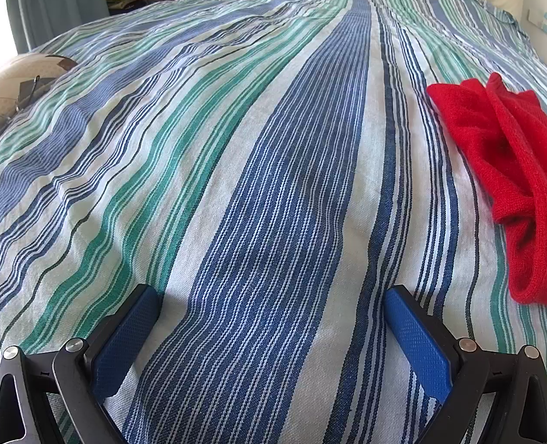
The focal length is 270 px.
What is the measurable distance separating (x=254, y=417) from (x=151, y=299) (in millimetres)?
65

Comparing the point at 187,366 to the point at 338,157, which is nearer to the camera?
the point at 187,366

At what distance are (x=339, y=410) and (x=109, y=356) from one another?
3.35 inches

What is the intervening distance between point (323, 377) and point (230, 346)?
39mm

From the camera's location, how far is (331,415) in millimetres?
83

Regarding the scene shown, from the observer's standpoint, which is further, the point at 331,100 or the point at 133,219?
the point at 331,100

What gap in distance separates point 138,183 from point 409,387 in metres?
0.181

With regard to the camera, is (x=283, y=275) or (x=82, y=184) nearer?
(x=283, y=275)

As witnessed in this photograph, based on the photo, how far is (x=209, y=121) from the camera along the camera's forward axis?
176mm

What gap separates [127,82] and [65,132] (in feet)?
0.300

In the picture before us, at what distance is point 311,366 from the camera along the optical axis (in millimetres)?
93

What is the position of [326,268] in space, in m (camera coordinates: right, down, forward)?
(0.023, 0.020, 0.116)

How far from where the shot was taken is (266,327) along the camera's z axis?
0.104m

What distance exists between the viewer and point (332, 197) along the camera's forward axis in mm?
139

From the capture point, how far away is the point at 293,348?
0.098 meters

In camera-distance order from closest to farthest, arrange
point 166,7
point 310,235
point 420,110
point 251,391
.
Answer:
point 251,391
point 310,235
point 420,110
point 166,7

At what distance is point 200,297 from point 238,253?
0.027m

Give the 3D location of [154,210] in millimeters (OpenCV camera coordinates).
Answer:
(-66, -6, 139)

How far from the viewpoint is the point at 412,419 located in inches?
3.05

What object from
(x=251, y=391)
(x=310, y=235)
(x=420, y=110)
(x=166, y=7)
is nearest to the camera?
(x=251, y=391)

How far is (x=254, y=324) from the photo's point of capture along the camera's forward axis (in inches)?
4.16

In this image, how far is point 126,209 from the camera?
141 mm

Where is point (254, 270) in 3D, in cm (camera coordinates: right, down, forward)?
(-0.8, 2.1, 11.7)
